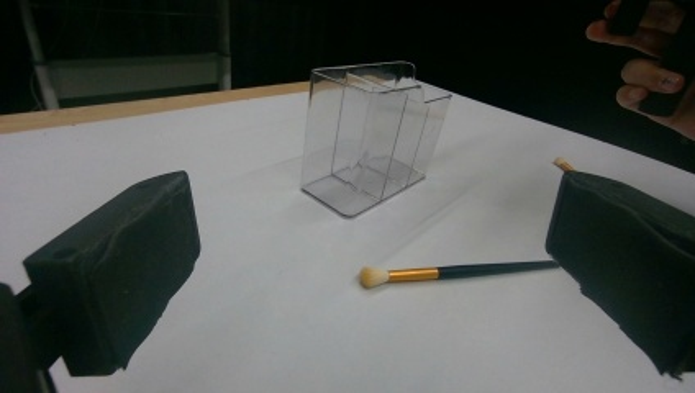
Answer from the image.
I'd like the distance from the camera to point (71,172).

approximately 279 mm

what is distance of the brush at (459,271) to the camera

approximately 242 mm

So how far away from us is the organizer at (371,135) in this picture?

approximately 251 mm

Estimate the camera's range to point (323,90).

approximately 256 mm

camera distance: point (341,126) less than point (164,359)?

no

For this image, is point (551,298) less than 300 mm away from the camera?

yes

